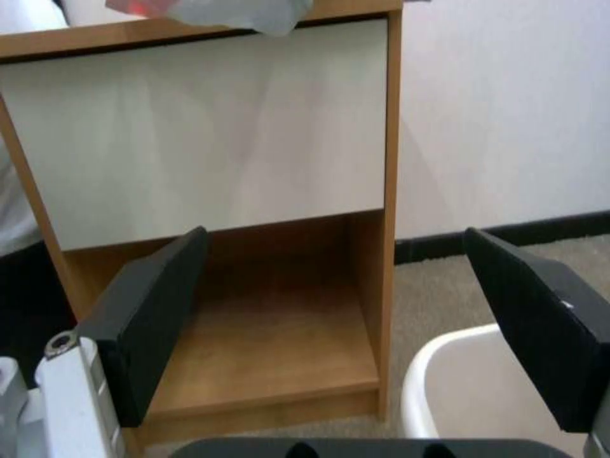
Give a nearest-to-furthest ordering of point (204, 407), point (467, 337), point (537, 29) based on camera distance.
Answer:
1. point (467, 337)
2. point (204, 407)
3. point (537, 29)

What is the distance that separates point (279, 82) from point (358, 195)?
12.1 cm

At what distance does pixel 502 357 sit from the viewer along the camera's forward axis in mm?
214

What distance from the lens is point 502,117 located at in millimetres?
649

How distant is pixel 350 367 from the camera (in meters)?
0.476

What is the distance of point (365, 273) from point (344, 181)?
7.54 inches

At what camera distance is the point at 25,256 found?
14.09 inches

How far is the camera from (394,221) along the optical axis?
355 mm

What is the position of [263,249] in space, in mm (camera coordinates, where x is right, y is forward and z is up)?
(-93, 692, -34)

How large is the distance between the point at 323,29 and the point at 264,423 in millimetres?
426

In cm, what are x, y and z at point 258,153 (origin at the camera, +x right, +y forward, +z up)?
(-4.6, 30.8, 5.6)

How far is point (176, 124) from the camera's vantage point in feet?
0.960

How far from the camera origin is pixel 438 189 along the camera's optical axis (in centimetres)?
69.9

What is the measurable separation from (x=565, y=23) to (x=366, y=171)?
570 mm

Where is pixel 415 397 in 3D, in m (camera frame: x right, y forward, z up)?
(0.064, 0.178, -0.073)

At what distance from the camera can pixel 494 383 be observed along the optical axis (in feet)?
0.717

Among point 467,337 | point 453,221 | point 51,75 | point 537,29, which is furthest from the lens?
point 453,221

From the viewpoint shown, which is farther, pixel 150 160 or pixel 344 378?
pixel 344 378

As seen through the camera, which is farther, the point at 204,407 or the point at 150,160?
the point at 204,407

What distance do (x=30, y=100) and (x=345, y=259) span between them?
1.736ft

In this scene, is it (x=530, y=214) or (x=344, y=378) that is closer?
(x=344, y=378)

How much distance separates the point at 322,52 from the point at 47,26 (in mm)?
444

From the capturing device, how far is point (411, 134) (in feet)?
2.135
